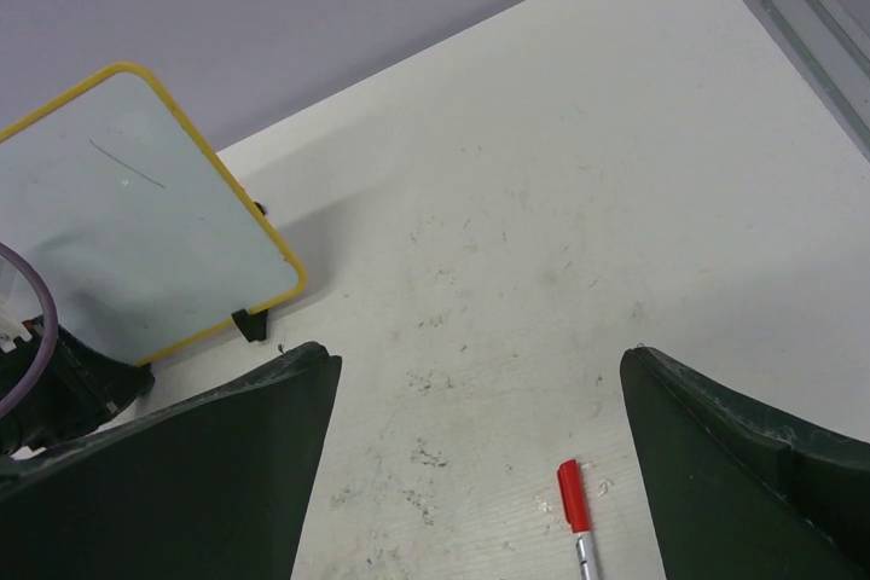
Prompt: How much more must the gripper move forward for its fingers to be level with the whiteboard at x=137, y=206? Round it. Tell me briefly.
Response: Along the gripper's pointing direction, the whiteboard at x=137, y=206 lies ahead of the fingertips by 23cm.

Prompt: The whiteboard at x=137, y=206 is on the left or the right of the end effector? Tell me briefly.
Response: To bring the tool in line with the whiteboard at x=137, y=206, nudge it left.

